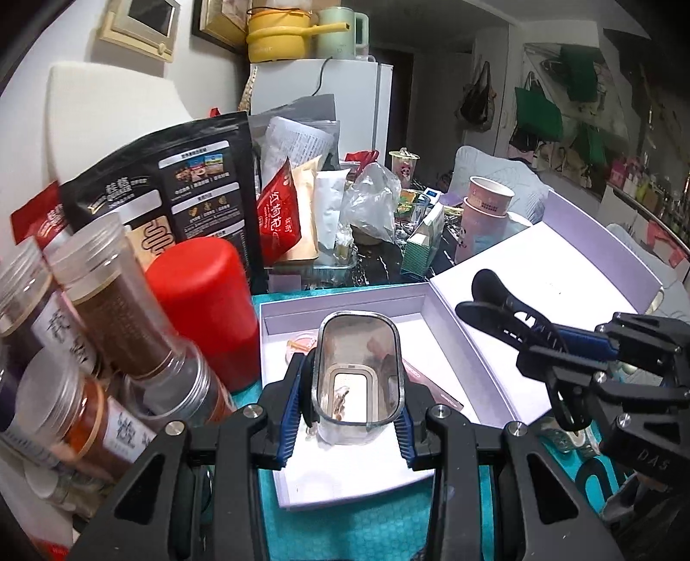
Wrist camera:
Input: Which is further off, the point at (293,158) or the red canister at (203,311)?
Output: the point at (293,158)
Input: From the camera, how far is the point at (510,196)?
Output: ~36.7 cm
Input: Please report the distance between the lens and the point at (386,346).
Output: ~10.4 cm
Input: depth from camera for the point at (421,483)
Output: ~20.1 cm
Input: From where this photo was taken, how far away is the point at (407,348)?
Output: ~32.7 cm
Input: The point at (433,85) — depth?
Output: ~227.3 cm
